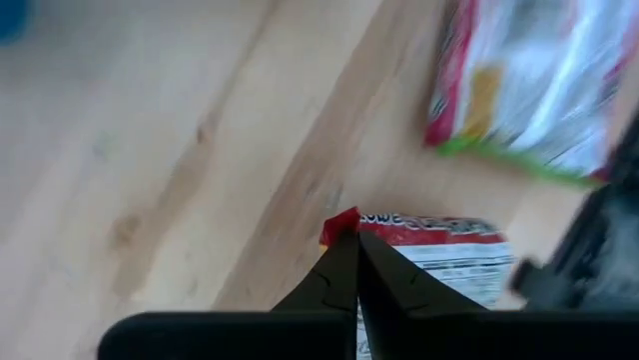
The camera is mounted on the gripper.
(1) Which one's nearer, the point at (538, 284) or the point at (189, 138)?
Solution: The point at (189, 138) is the nearer one.
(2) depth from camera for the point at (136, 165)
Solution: 150 millimeters from the camera.
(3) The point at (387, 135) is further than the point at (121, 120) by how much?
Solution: Looks like 29 millimeters.
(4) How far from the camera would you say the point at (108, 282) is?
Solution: I'd estimate 154 millimeters.
